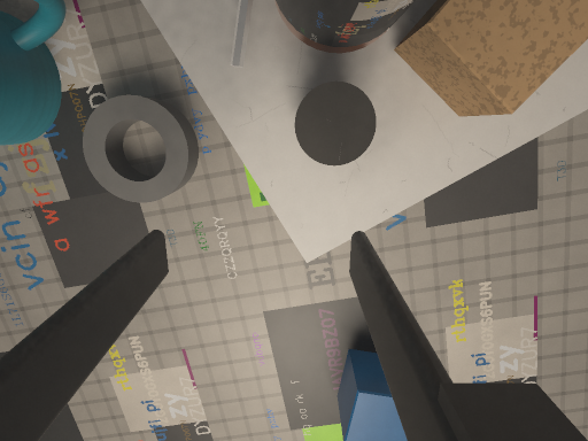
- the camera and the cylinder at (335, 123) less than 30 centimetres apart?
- Yes.
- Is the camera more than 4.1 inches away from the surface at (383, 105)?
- Yes.
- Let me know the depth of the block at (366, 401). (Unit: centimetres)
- Roughly 19.6 centimetres.
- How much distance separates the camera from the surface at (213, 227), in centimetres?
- Close to 21.0 centimetres.
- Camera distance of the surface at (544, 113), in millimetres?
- The depth is 187 millimetres.
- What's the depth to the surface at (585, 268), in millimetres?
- 213 millimetres or so.
